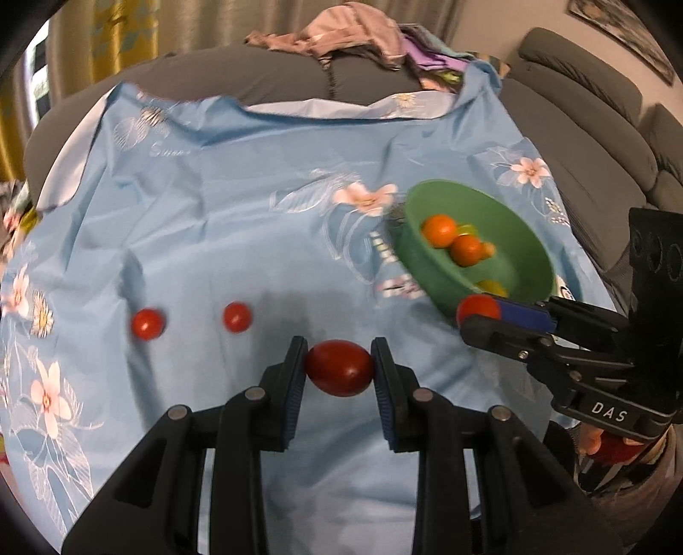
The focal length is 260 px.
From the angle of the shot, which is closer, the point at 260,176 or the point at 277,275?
the point at 277,275

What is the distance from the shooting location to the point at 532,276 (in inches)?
10.86

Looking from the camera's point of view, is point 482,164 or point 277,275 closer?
point 277,275

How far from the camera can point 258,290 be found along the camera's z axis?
0.840 feet

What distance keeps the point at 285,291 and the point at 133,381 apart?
6.80 inches

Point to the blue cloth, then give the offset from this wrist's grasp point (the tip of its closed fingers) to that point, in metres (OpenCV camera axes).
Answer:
(239, 222), offset (-0.120, -0.101, 0.153)

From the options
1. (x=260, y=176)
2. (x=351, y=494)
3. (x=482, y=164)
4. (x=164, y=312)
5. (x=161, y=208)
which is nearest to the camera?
(x=351, y=494)

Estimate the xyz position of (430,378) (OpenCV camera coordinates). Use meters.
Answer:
(0.075, 0.085, 0.205)

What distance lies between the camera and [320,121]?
1.665 feet

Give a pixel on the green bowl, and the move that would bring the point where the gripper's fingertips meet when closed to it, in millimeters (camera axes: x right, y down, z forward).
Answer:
[431,273], offset (81, -40, 99)

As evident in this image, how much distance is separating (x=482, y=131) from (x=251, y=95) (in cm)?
61.7

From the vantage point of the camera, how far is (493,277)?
317 mm

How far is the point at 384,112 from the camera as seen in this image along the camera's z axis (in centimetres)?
52.2

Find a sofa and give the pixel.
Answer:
(263,71)

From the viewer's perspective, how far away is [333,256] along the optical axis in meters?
0.298

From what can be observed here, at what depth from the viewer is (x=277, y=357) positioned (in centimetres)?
21.9

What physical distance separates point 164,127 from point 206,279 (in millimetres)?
365

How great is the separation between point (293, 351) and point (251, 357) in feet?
0.434

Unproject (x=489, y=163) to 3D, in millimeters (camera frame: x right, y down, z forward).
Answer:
(394, -311, 571)

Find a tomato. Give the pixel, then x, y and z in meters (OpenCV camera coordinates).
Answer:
(341, 373), at (0.000, 0.038, 0.101)

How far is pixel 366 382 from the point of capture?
0.106 metres
